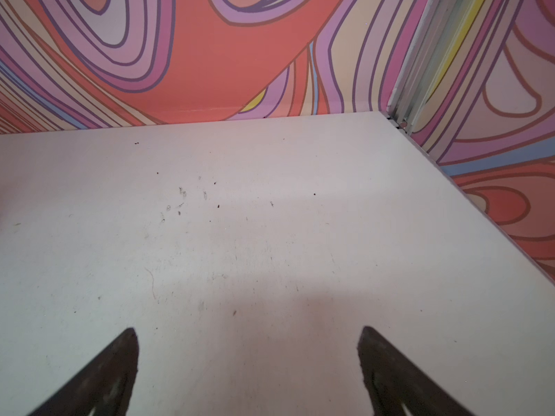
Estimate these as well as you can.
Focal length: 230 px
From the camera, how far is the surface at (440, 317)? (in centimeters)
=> Approximately 18.7 cm.
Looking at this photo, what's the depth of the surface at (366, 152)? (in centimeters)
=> Approximately 32.2 cm.
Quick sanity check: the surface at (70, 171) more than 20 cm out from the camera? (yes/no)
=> Yes.
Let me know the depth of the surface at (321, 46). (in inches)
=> Approximately 14.0 in.
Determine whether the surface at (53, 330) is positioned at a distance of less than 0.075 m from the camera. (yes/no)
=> No.
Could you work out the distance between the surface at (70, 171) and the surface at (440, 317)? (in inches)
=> Approximately 16.0 in.
